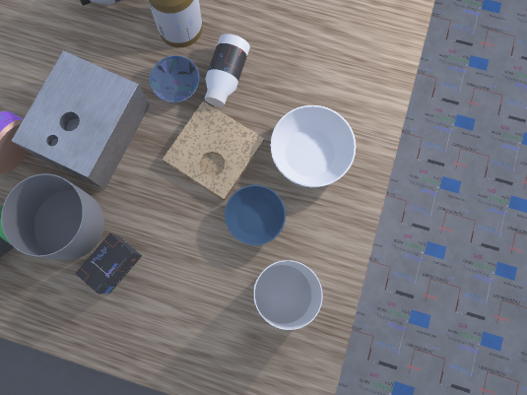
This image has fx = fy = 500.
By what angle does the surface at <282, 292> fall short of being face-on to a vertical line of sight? 0°
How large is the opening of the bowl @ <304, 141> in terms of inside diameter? 4 inches
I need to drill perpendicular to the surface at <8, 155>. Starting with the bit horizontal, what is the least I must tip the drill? 0°
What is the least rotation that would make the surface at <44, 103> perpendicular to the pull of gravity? 0°
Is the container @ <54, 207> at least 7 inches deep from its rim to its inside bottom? nope
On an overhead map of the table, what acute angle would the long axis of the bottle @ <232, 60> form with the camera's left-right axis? 73°
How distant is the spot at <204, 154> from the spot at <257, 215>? 5 inches
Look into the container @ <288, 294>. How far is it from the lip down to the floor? 4 inches
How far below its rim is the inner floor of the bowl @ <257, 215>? 1 inch
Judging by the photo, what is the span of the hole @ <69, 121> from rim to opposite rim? 1 inch
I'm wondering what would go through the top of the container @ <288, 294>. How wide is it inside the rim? 3 inches
